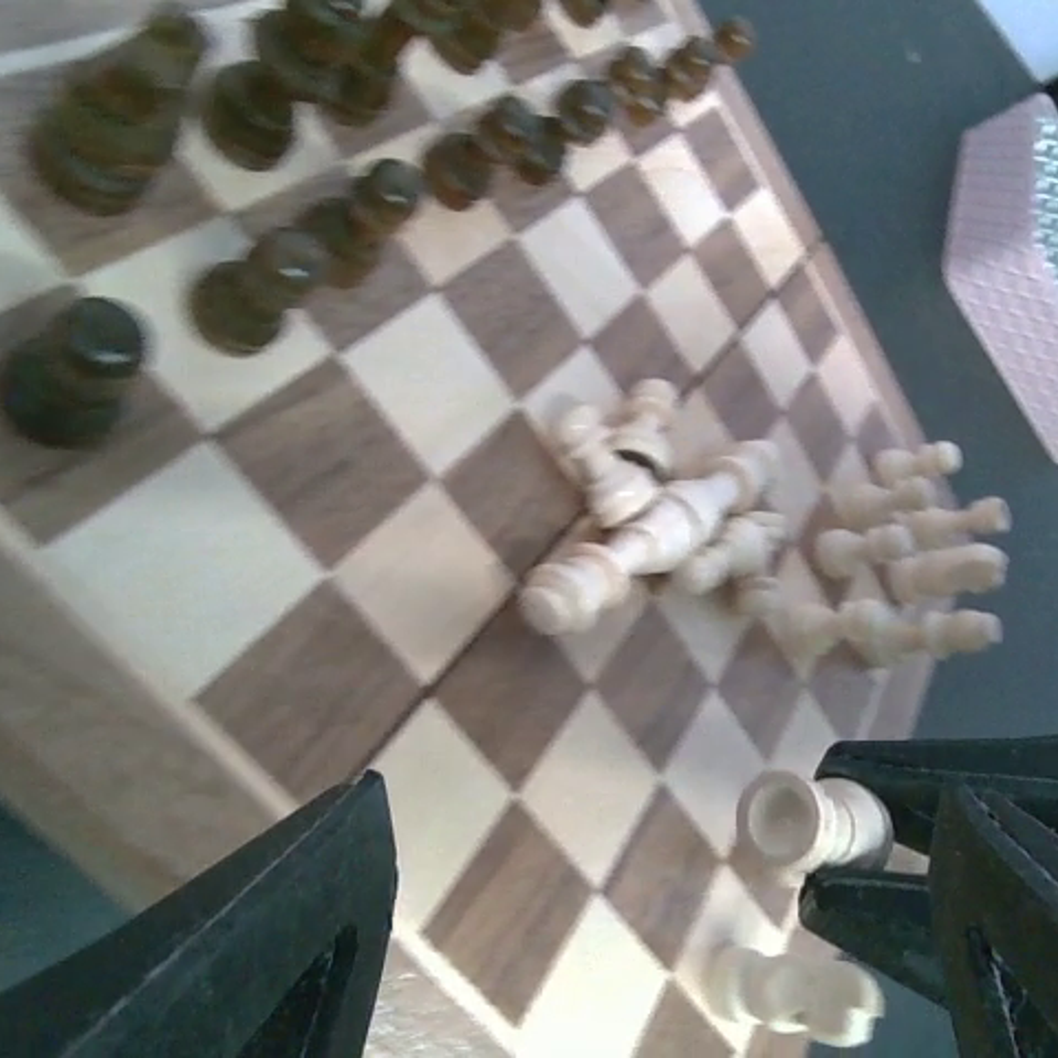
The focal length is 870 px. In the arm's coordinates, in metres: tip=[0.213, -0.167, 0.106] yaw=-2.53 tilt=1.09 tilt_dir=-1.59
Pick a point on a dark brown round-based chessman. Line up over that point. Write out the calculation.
Dark brown round-based chessman: at (62, 384)
Going straight down, the gripper lands at: (329, 836)
Offset right in the image ~ -0.056 m
Offset up in the image ~ 0.055 m
Image right, in the arm's axes = (cos(yaw), sin(yaw)) = (cos(-2.53), sin(-2.53)) = (-0.819, -0.574)
Image up, in the arm's axes = (-sin(yaw), cos(yaw)) = (0.574, -0.819)
Move = offset right * image right + offset up * image up = -0.056 * (-0.819, -0.574) + 0.055 * (0.574, -0.819) = (0.077, -0.013) m
Target = tip + move = (0.213, -0.167) + (0.077, -0.013) = (0.290, -0.180) m
Length of the move = sqrt(0.077**2 + (-0.013)**2) = 0.078 m
Already lined up (within 0.02 m)? 0.078 >= 0.02, so no
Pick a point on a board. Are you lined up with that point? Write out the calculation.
Board: at (307, 530)
Going straight down, the gripper lands at: (329, 836)
Offset right in the image ~ -0.012 m
Offset up in the image ~ 0.050 m
Image right, in the arm's axes = (cos(yaw), sin(yaw)) = (cos(-2.53), sin(-2.53)) = (-0.819, -0.574)
Image up, in the arm's axes = (-sin(yaw), cos(yaw)) = (0.574, -0.819)
Move = offset right * image right + offset up * image up = -0.012 * (-0.819, -0.574) + 0.050 * (0.574, -0.819) = (0.039, -0.034) m
Target = tip + move = (0.213, -0.167) + (0.039, -0.034) = (0.252, -0.201) m
Length of the move = sqrt(0.039**2 + (-0.034)**2) = 0.052 m
Lined up (within 0.02 m)? 0.052 >= 0.02, so no
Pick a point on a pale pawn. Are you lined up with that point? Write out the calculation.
Pale pawn: at (933, 461)
Going straight down, the gripper lands at: (329, 836)
Offset right in the image ~ 0.191 m
Offset up in the image ~ 0.128 m
Image right, in the arm's axes = (cos(yaw), sin(yaw)) = (cos(-2.53), sin(-2.53)) = (-0.819, -0.574)
Image up, in the arm's axes = (-sin(yaw), cos(yaw)) = (0.574, -0.819)
Move = offset right * image right + offset up * image up = 0.191 * (-0.819, -0.574) + 0.128 * (0.574, -0.819) = (-0.083, -0.214) m
Target = tip + move = (0.213, -0.167) + (-0.083, -0.214) = (0.130, -0.381) m
Length of the move = sqrt((-0.083)**2 + (-0.214)**2) = 0.230 m
Lined up (within 0.02 m)? 0.230 >= 0.02, so no
